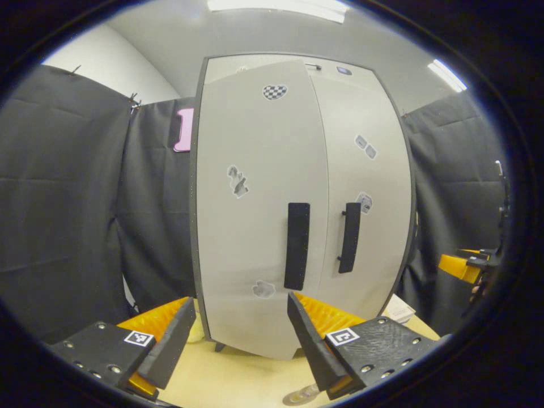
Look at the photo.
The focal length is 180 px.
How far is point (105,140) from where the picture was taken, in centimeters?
The depth is 63 cm.
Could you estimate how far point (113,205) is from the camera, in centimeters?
Roughly 72 cm.
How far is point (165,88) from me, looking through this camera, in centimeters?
Looks like 160 cm.
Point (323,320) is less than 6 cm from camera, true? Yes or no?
no
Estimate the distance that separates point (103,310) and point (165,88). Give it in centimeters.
They're about 271 cm apart.
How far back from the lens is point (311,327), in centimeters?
I'd say 9 cm.
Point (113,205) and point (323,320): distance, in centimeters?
approx 111 cm
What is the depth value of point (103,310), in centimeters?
Maybe 45 cm.
